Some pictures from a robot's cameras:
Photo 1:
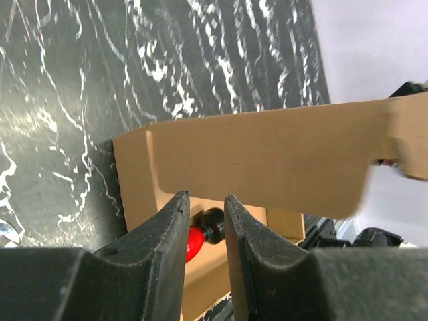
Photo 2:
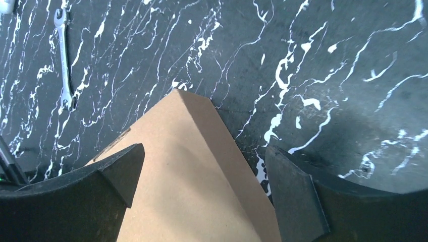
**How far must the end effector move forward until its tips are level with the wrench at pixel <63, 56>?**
approximately 25.1 cm

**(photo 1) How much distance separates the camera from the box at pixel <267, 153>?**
approximately 18.0 cm

